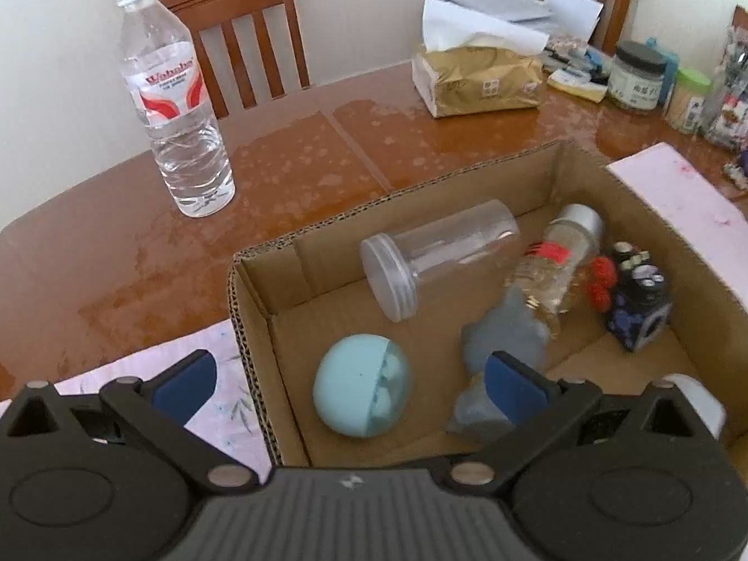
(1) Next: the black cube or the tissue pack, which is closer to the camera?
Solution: the black cube
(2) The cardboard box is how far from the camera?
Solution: 8.1 in
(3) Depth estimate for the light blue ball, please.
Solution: 8.0 in
